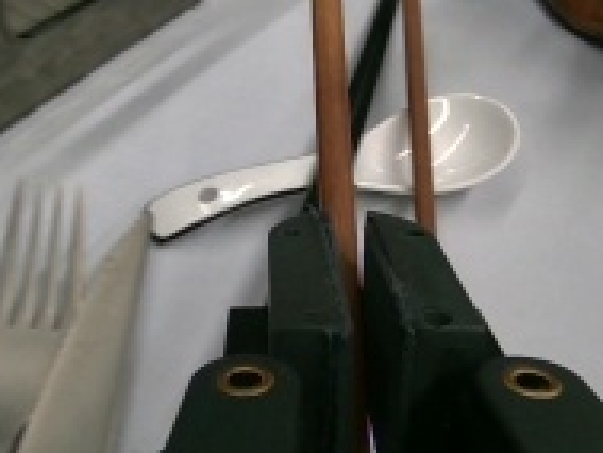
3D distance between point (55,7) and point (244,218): 9 cm
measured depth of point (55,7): 22 cm
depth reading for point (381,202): 24 cm
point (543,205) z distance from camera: 26 cm
